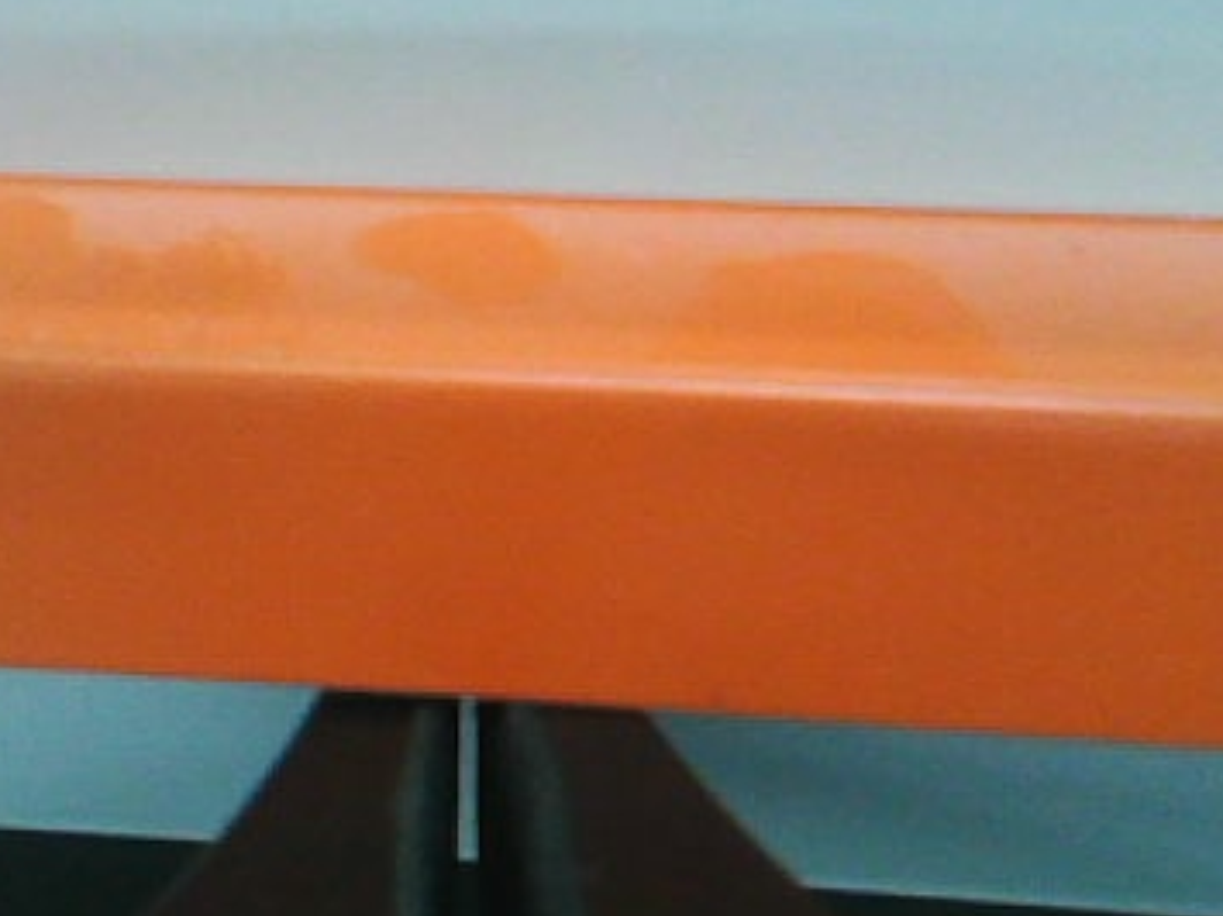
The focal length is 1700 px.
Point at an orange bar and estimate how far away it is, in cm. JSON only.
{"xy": [1159, 480], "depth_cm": 8.6}
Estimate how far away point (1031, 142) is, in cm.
10.1
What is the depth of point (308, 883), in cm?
7.8
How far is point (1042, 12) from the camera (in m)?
0.096
